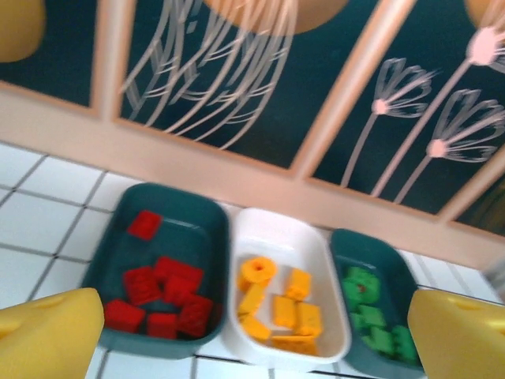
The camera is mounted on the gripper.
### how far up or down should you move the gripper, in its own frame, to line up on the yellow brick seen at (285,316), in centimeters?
For the arm to point straight at the yellow brick seen at (285,316), its up/down shift in the tool frame is 28.4 centimeters down.

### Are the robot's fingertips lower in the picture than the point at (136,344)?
No.

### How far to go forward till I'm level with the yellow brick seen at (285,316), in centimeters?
The forward distance from the fingertips along the gripper's axis to the yellow brick seen at (285,316) is 24.9 centimeters.

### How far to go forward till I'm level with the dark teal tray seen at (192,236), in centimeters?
The forward distance from the fingertips along the gripper's axis to the dark teal tray seen at (192,236) is 35.7 centimeters.

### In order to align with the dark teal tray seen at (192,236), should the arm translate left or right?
To bring the tool in line with the dark teal tray seen at (192,236), nudge it left.

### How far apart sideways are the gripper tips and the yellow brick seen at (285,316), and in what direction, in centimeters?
The arm's lateral step to align the jaws with the yellow brick seen at (285,316) is 4.6 centimeters right.

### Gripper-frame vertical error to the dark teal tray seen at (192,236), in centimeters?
The TCP, moving up or down in the gripper's frame to center on the dark teal tray seen at (192,236), needs to go 22.2 centimeters down.

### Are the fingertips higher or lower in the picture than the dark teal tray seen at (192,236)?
The fingertips are lower in the picture.

